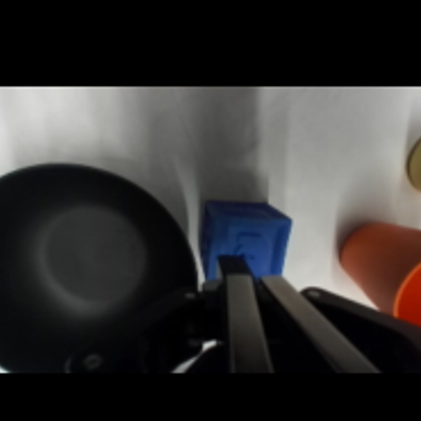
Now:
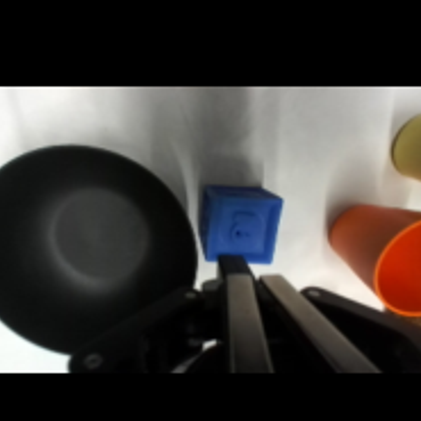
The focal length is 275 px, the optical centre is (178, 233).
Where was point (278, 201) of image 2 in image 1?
[287, 221]
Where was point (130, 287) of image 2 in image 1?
[126, 311]
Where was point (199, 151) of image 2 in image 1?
[200, 166]
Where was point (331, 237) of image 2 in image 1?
[341, 259]
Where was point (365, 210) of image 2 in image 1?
[379, 230]
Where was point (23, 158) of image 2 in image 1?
[8, 174]
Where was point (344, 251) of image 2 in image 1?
[358, 274]
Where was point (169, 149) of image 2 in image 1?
[169, 163]
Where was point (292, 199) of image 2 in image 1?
[301, 219]
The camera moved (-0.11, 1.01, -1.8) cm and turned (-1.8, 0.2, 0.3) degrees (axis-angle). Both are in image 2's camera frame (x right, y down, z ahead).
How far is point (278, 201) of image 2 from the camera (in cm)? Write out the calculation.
Same point in image 1: (287, 221)
Lens distortion: small
Without the rotation = (287, 221) rotated by (1.8, -0.2, -0.3) degrees = (286, 212)
Disparity in y = 212 - 201 = 11 px
Pixels from centre = 212 - 233 = -21 px
Depth = (focal length * move down - pixels from centre * move ahead) / disparity = (275 * 1.01 - (-21) * (-1.8)) / 11 = (277.75 - 37.8) / 11 = 239.95 / 11 = 21.8 cm
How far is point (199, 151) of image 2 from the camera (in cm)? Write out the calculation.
Same point in image 1: (200, 166)
Lens distortion: small
Without the rotation = (200, 166) rotated by (1.8, -0.2, -0.3) degrees = (199, 157)
Disparity in y = 157 - 151 = 6 px, too small to triangulate
Estimated depth ≈ 24.8 cm
